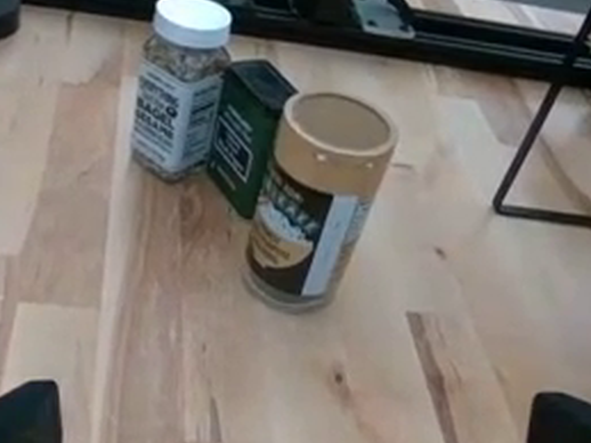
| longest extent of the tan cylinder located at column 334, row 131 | 11.8 centimetres |
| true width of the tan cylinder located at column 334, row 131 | 5.5 centimetres |
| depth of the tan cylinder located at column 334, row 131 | 36.8 centimetres |
